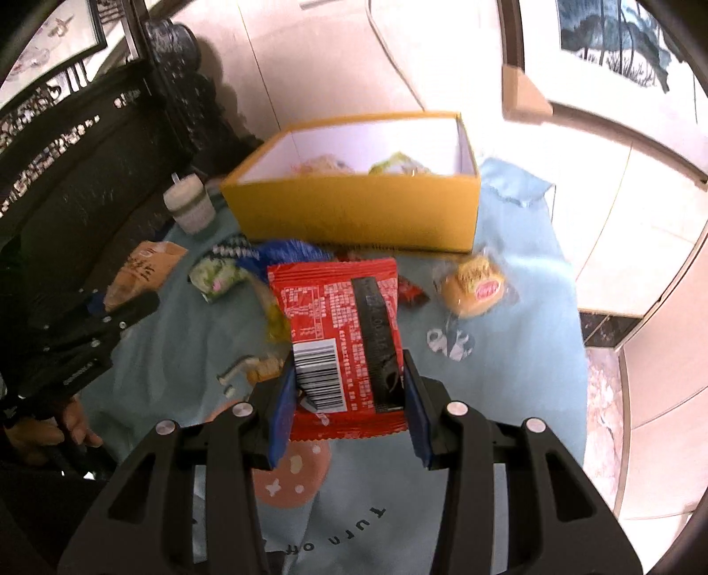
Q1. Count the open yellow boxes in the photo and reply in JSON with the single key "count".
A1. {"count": 1}

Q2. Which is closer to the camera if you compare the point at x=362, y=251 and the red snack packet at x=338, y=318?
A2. The red snack packet at x=338, y=318

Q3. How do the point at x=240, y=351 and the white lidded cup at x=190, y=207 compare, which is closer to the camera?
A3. The point at x=240, y=351

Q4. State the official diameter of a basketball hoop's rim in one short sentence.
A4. A standard basketball rim is 18 inches, or about 46 centimetres, across on the inside.

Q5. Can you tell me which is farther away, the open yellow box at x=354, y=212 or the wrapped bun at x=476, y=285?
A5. The open yellow box

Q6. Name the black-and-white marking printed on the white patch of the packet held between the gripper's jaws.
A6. A striped barcode

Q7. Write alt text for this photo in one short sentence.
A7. A black gripper holds a red packet above a cloth-covered table with scattered snacks and an open box.

